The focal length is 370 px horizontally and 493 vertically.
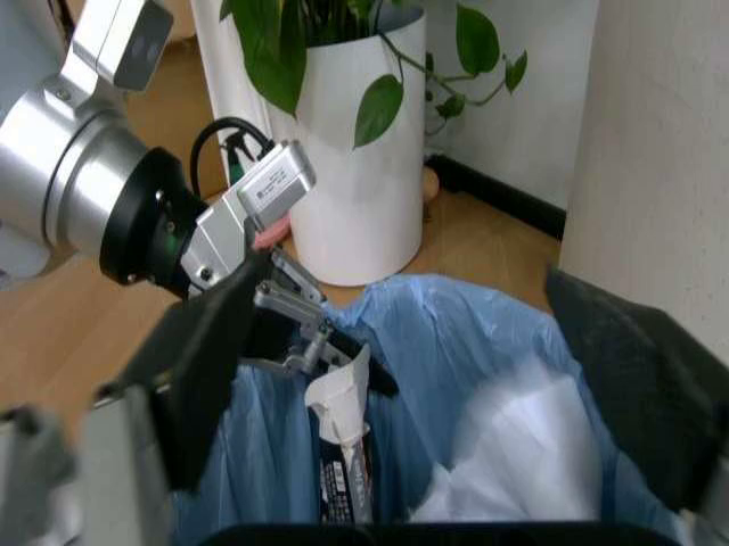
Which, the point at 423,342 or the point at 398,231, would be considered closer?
the point at 423,342

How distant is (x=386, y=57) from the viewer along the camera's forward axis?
26.28 inches

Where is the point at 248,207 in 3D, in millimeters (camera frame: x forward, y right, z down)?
(208, -63, -30)

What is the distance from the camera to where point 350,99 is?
678mm

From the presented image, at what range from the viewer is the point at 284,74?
0.590m

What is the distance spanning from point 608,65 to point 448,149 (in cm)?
87.9

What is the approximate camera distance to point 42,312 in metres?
0.952

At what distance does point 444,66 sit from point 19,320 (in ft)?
4.079

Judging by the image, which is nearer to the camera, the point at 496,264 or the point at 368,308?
the point at 368,308

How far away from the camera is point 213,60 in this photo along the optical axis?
1008 millimetres

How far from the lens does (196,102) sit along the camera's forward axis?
1162mm

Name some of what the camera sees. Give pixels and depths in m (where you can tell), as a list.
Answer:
- white paper wad [514,449]
- white-topped packet [341,431]: 0.208 m

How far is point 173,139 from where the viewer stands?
115.9 cm

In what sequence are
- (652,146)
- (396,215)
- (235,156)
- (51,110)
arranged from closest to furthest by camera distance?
(51,110)
(652,146)
(396,215)
(235,156)

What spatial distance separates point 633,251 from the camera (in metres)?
0.275

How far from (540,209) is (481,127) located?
238mm

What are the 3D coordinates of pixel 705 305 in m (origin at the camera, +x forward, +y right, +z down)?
(0.233, 0.219, 0.013)

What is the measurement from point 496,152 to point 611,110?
2.442 ft
